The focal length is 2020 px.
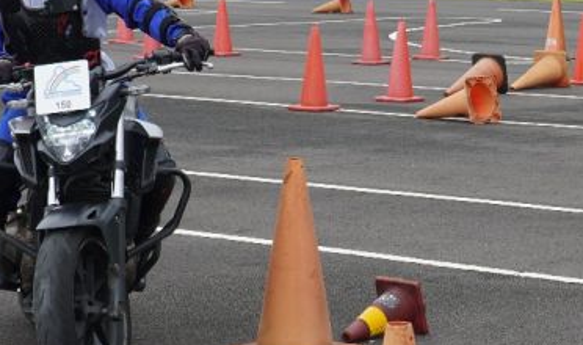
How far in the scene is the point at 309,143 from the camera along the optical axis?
1564 centimetres

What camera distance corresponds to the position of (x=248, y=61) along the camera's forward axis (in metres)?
23.3

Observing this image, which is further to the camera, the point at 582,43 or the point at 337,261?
the point at 582,43

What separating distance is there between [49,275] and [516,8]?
28.2 metres

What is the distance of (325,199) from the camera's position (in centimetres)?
1263

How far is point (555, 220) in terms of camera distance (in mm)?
11815

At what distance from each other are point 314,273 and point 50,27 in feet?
4.83

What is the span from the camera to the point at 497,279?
32.4ft

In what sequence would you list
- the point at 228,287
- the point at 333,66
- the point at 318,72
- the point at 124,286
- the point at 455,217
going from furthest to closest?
1. the point at 333,66
2. the point at 318,72
3. the point at 455,217
4. the point at 228,287
5. the point at 124,286

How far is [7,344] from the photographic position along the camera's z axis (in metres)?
8.43

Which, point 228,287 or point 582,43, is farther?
point 582,43

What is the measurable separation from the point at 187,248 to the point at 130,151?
9.92 feet

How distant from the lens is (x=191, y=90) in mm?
19980

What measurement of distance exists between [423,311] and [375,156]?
20.9 ft

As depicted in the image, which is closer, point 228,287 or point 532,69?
point 228,287

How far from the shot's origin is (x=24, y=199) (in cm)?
825

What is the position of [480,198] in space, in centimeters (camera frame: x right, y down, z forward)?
(117, 16, 1270)

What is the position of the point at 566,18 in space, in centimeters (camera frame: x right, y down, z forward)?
(420, -236, 3127)

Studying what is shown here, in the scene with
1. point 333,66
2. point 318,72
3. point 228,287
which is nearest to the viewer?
point 228,287

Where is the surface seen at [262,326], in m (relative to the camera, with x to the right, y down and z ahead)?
(-0.12, 0.62, 8.18)

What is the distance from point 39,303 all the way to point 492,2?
30448 mm

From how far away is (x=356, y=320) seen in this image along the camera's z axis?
851 cm

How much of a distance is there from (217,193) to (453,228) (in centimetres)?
196
